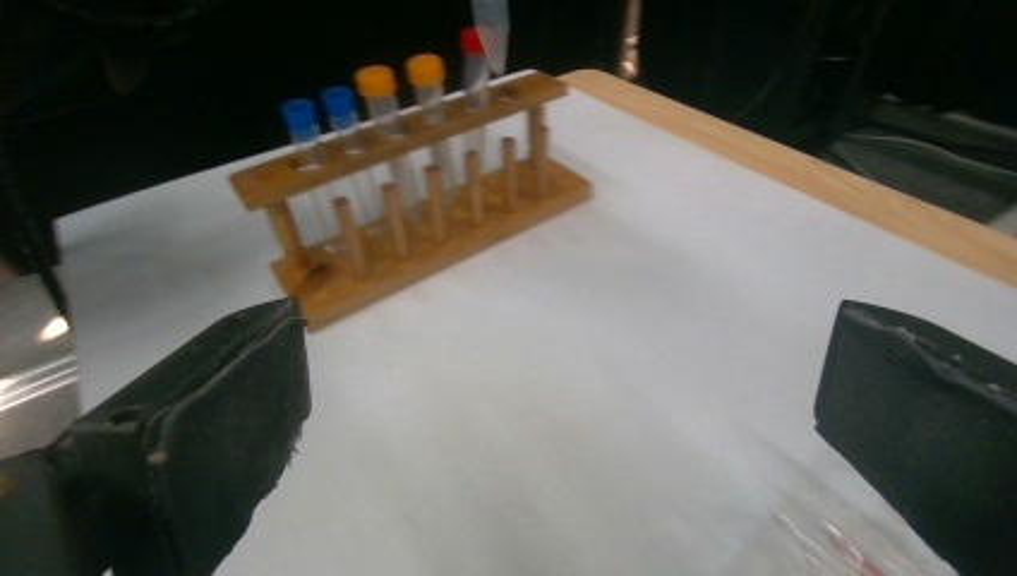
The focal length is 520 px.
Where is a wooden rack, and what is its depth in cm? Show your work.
Location: (507, 198)
Endpoints: (284, 247), (547, 149)
Size in the image = sqrt((547 - 284)**2 + (247 - 149)**2) = 281 px
Actual size ~ 19.5 cm
Depth = focal length * actual size / size in the image = 520 * 19.5 / 281 = 36.1 cm
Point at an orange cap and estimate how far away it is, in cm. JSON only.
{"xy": [372, 78], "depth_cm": 30.6}
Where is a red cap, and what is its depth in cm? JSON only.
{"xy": [471, 44], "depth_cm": 33.1}
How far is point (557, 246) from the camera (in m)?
0.38
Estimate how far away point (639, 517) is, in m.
0.23
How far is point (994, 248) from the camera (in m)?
0.39
